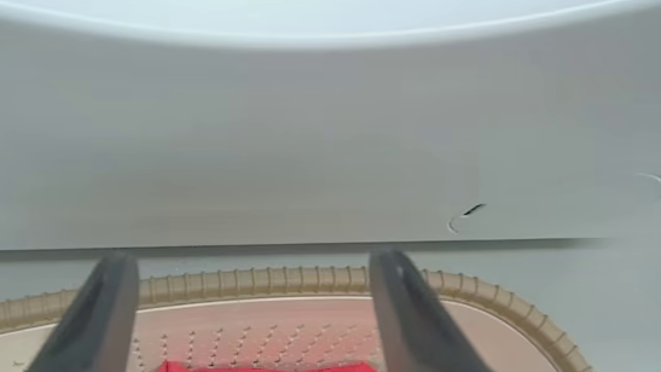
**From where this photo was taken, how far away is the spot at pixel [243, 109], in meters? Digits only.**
0.190

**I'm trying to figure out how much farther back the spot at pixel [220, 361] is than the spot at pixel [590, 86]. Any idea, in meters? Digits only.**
0.033

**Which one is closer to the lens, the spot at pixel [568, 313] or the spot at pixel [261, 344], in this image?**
spot at pixel [261, 344]

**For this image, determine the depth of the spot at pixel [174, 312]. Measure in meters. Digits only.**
0.194

